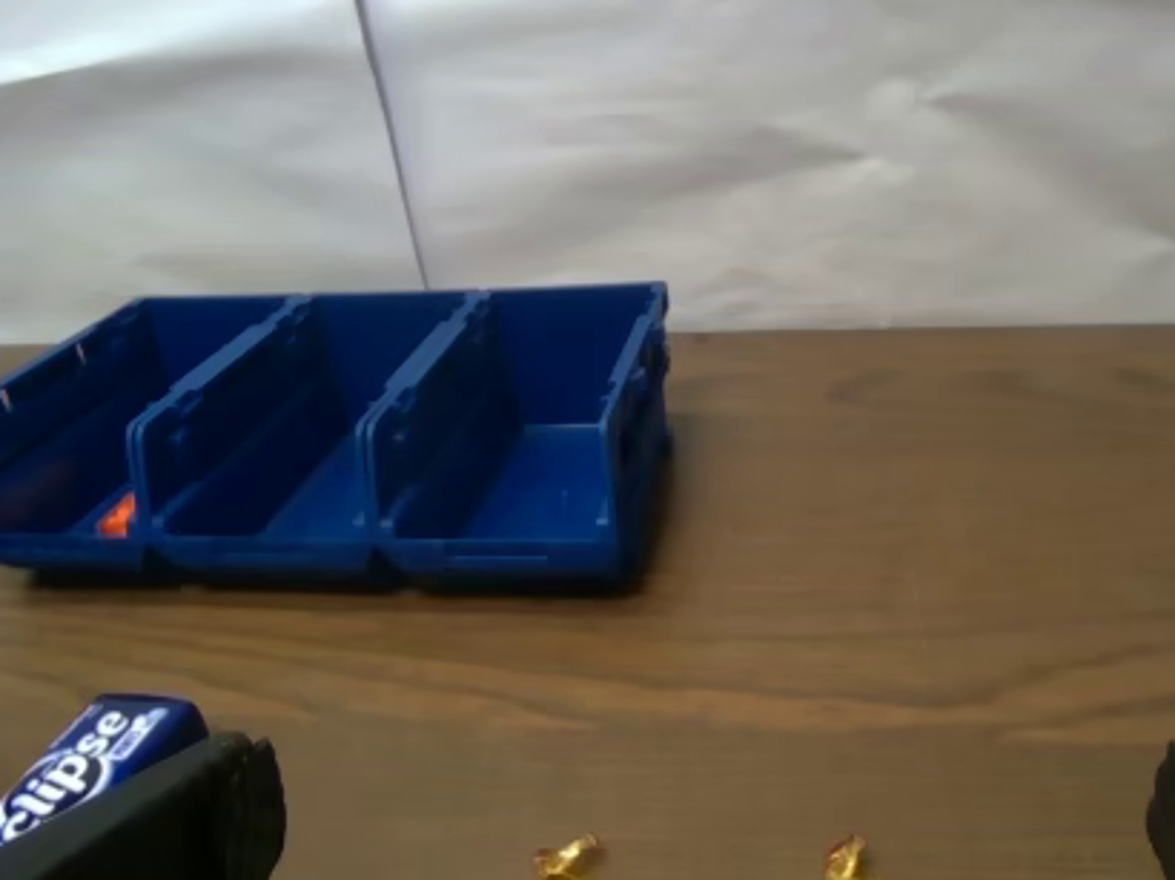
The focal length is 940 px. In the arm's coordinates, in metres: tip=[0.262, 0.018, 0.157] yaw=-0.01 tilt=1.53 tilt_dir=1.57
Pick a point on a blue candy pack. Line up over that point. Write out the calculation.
Blue candy pack: at (136, 729)
Spot straight below the gripper: below the picture
Error right in the picture ≈ -0.206 m
Error up in the picture ≈ 0.142 m
Picture right, in the arm's axes = (cos(yaw), sin(yaw)) = (cos(-0.01), sin(-0.01)) = (1.000, -0.010)
Picture up, in the arm's axes = (-sin(yaw), cos(yaw)) = (0.010, 1.000)
Move = error right × picture right + error up × picture up = -0.206 × (1.000, -0.010) + 0.142 × (0.010, 1.000) = (-0.205, 0.144) m
Target = tip + move = (0.262, 0.018) + (-0.205, 0.144) = (0.057, 0.162) m
Length of the move = √((-0.205)² + 0.144²) = 0.251 m
Already lined up (within 0.02 m)? 0.251 ≥ 0.02, so no
